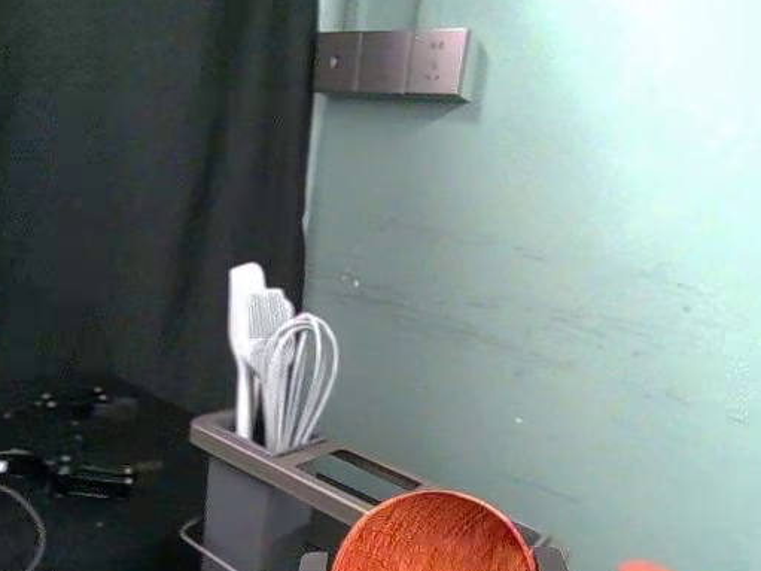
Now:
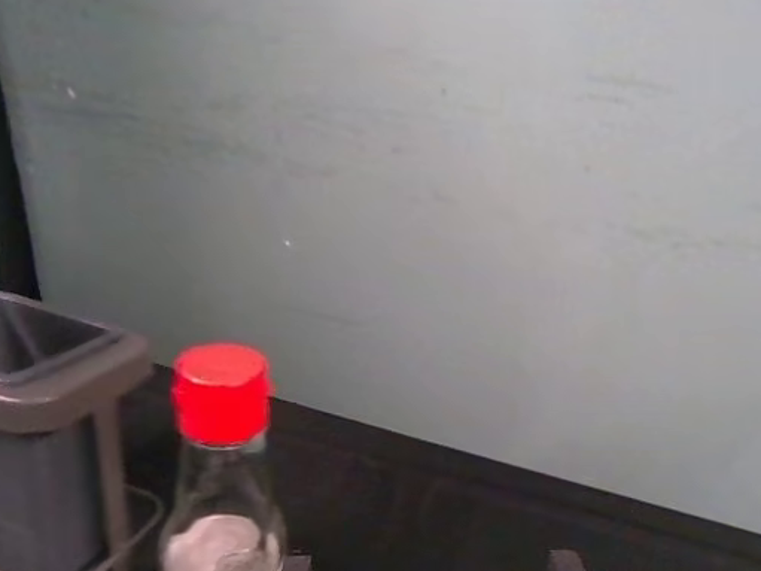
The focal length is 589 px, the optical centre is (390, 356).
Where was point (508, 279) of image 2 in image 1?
[743, 482]
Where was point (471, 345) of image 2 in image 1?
[697, 540]
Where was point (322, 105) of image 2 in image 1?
[571, 311]
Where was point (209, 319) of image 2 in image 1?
[436, 478]
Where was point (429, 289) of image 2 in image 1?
[657, 481]
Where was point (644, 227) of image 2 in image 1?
out of view
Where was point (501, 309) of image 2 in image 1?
[733, 510]
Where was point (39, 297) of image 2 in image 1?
hidden
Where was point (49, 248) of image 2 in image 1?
hidden
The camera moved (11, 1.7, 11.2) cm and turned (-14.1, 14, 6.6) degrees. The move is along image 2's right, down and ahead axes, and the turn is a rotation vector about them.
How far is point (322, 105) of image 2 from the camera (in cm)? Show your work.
Match in image 1: (571, 311)
Lens distortion: small
Without the rotation = (571, 311) rotated by (14.1, -14, -6.6) degrees = (412, 151)
Parallax in x = 412 − 322 = 90 px
Pixels from centre = 412 − 390 = 22 px
Depth = (focal length × move right − pixels from centre × move ahead) / parallax = (589 × 11 − 22 × 11.2) / 90 = (6479 − 246.4) / 90 = 6232.6 / 90 = 69.3 cm
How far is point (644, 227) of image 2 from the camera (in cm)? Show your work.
Match in image 1: out of view, so can't triangulate
Estimated depth ≈ 63.0 cm
